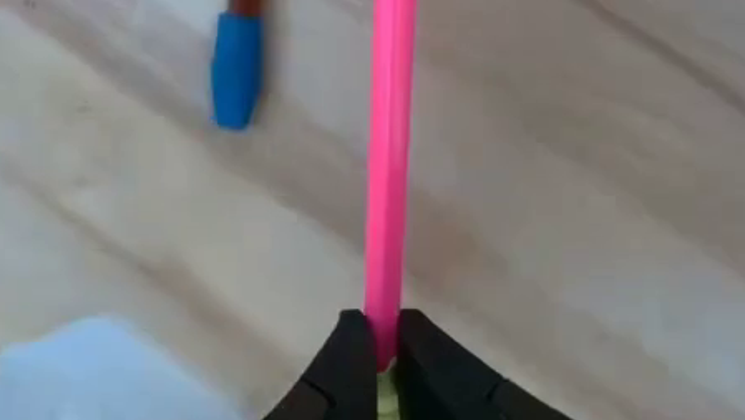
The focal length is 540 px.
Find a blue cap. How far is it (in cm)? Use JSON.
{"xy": [236, 55], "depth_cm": 11.3}
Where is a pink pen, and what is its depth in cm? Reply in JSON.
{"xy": [392, 73], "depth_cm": 8.9}
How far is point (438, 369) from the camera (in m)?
0.079
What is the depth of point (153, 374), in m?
0.160
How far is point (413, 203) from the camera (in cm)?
11.7
